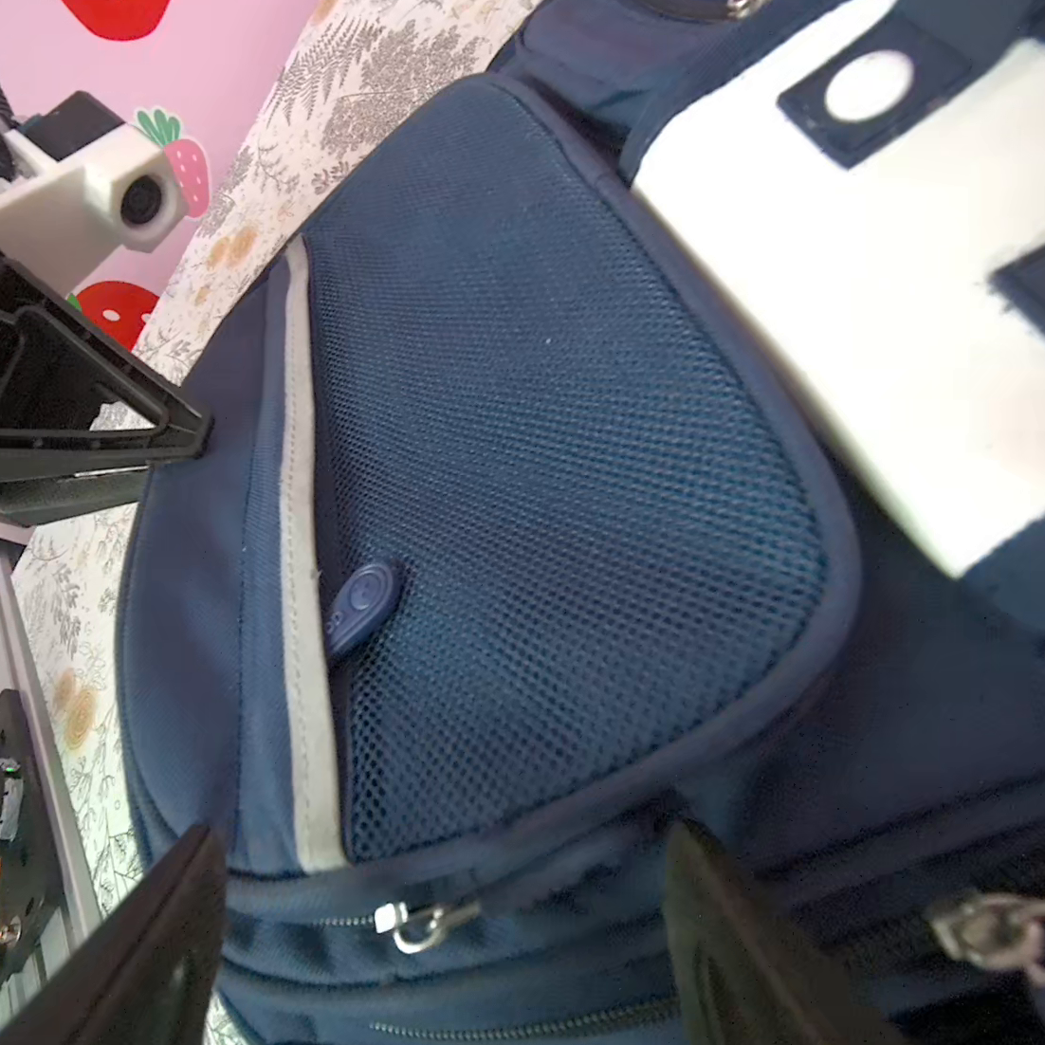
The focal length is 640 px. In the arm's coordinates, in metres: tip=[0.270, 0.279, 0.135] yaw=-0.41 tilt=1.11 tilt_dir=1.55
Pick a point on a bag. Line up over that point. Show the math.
Bag: at (514, 439)
Where the gripper would land: (480, 864)
Error right in the image ≈ 0.009 m
Error up in the image ≈ 0.076 m
Image right, in the arm's axes = (cos(yaw), sin(yaw)) = (cos(-0.41), sin(-0.41)) = (0.917, -0.399)
Image up, in the arm's axes = (-sin(yaw), cos(yaw)) = (0.399, 0.917)
Move = error right × image right + error up × image up = 0.009 × (0.917, -0.399) + 0.076 × (0.399, 0.917) = (0.039, 0.066) m
Target = tip + move = (0.270, 0.279) + (0.039, 0.066) = (0.309, 0.345) m
Distance to move = √(0.039² + 0.066²) = 0.077 m
Already lined up (within 0.02 m)? 0.077 ≥ 0.02, so no
